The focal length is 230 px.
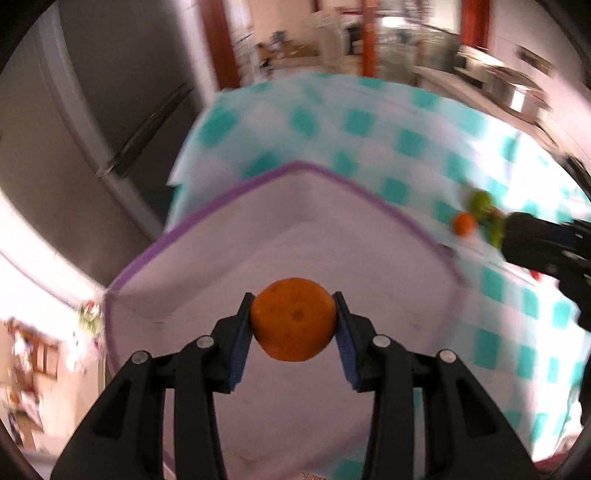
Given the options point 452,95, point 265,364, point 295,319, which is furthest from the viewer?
point 452,95

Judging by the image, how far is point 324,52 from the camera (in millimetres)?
1670

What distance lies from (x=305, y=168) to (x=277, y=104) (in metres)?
0.142

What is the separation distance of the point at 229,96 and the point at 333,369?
414 millimetres

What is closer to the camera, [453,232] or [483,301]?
[483,301]

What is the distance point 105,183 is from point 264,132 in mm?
433

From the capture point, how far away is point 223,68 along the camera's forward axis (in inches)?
33.31

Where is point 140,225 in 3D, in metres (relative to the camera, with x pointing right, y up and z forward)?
(-0.443, 0.053, 0.548)

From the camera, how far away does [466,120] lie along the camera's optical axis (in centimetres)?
32.3

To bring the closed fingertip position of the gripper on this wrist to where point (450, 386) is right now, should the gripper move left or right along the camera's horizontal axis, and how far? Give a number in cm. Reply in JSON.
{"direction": "right", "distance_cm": 5.2}

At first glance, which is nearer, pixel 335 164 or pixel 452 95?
pixel 335 164

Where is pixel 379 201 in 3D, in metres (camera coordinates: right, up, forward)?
(0.093, 0.047, 0.236)

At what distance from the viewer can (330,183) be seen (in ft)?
0.887

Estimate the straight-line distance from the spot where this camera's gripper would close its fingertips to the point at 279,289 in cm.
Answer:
2.5

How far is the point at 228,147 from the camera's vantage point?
0.291 metres

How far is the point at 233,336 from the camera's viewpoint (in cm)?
8.5

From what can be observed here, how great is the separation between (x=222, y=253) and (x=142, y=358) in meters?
0.260

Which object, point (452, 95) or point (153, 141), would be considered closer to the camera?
point (153, 141)

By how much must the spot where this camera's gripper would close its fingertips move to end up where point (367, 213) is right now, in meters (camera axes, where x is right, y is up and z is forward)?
(0.085, 0.070, 0.123)

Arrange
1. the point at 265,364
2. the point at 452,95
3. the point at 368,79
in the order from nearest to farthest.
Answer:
the point at 265,364 < the point at 368,79 < the point at 452,95

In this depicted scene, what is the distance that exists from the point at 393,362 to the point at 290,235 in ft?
1.005

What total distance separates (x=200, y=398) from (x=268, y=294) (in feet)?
0.211

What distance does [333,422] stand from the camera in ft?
0.696

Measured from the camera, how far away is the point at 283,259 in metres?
0.343

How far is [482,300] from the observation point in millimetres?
273

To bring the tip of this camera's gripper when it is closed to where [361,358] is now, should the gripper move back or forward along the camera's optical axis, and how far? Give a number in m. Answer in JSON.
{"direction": "back", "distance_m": 0.058}

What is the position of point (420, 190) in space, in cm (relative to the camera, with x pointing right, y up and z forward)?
(25.2, 10.8, 39.9)
